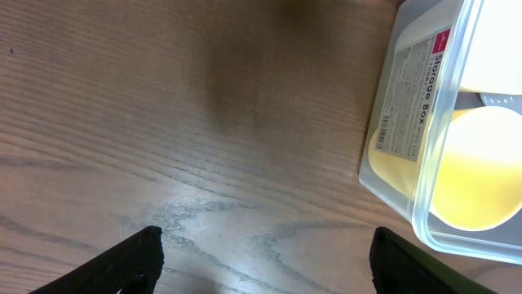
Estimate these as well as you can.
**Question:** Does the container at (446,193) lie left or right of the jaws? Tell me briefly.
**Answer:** Confirmed: right.

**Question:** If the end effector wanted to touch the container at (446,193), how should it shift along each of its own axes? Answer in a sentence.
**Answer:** Go 11.2 centimetres to the right, 2.4 centimetres down and 6.5 centimetres forward.

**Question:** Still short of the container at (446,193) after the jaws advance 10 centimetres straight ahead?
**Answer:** Nope

